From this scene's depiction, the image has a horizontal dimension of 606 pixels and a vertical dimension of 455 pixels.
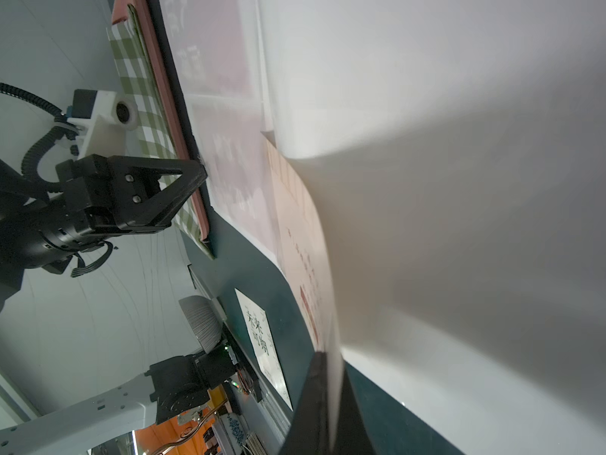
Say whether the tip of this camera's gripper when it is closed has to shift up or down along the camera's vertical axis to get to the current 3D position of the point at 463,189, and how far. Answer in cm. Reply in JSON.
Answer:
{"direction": "up", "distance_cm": 6.0}

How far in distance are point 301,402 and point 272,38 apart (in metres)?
0.131

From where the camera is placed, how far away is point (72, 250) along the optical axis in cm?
27.6

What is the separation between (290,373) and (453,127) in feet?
0.945

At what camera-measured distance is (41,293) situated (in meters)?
0.588

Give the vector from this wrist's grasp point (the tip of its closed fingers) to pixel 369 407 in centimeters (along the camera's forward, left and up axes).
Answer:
(8.0, -4.0, -6.7)

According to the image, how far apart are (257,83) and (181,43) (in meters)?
0.155

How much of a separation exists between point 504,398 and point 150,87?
16.99 inches

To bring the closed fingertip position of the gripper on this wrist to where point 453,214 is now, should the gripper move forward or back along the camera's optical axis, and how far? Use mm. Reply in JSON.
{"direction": "back", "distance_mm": 19}

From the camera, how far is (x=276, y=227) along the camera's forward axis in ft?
0.598

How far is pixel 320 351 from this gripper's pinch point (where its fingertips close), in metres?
0.006

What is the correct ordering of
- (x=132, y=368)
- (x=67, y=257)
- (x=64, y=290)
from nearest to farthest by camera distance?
(x=67, y=257) → (x=64, y=290) → (x=132, y=368)

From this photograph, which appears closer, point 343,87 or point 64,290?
point 343,87

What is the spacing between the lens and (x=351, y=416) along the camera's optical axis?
0.062 metres

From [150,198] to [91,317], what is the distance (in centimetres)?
59.1

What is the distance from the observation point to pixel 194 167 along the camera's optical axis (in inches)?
10.51

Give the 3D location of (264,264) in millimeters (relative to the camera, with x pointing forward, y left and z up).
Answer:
(246, 36, -33)

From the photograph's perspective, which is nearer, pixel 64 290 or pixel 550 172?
pixel 550 172

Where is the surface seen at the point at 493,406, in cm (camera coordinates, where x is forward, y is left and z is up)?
(9.7, -7.6, -6.6)

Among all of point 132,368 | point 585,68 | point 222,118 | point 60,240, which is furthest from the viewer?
point 132,368

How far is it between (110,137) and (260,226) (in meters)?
0.182

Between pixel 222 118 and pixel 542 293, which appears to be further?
pixel 222 118

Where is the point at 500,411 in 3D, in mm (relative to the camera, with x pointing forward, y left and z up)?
(95, -77, -67)

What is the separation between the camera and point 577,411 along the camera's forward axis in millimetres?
74

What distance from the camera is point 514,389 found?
8.8 cm

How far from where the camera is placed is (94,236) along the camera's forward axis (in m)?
0.252

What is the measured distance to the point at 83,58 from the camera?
19.66 inches
